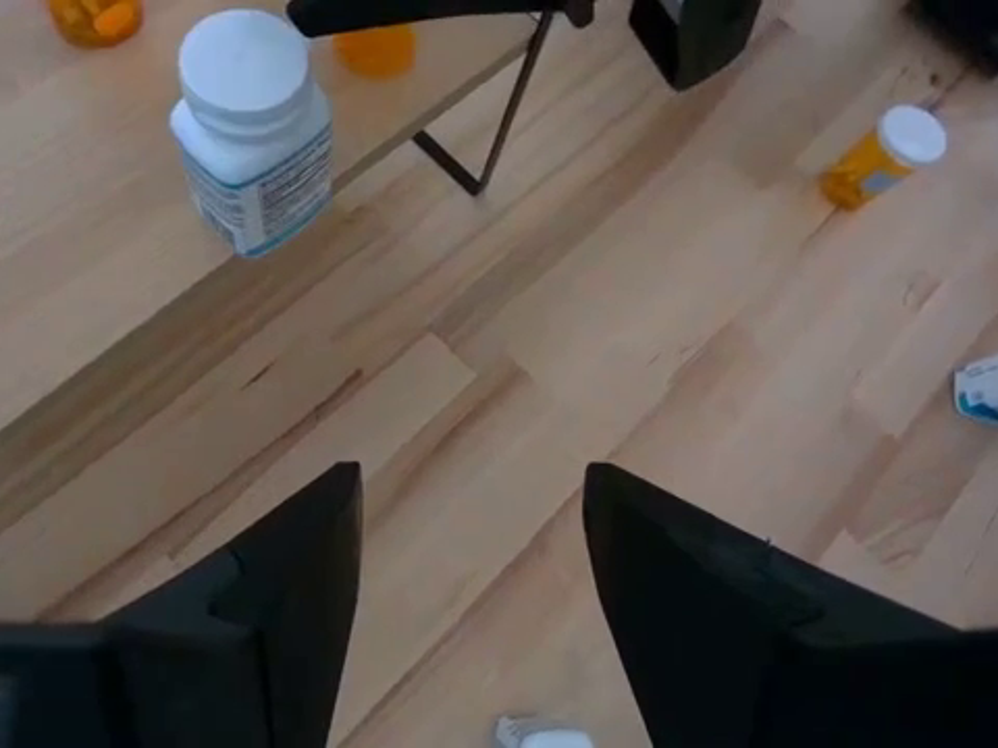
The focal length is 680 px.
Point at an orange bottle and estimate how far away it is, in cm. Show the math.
Location: (377, 50)
Edge pixels: (339, 59), (413, 47)
Size in pixels = √((413 − 339)² + (59 − 47)²) = 75 px
Physical size ≈ 3.4 cm
Distance = focal length × physical size / size in pixels = 680 × 3.4 / 75 = 30.8 cm
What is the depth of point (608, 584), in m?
0.095
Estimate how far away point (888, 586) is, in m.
0.419
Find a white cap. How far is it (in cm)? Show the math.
Location: (911, 136)
Edge pixels: (888, 112), (937, 160)
Size in pixels = √((937 − 888)² + (160 − 112)²) = 69 px
Physical size ≈ 4.5 cm
Distance = focal length × physical size / size in pixels = 680 × 4.5 / 69 = 44.3 cm
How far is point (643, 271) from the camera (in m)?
0.465
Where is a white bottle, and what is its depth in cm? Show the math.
Location: (252, 117)
Edge pixels: (183, 151), (328, 105)
Size in pixels = √((328 − 183)² + (151 − 105)²) = 152 px
Physical size ≈ 4.9 cm
Distance = focal length × physical size / size in pixels = 680 × 4.9 / 152 = 21.9 cm
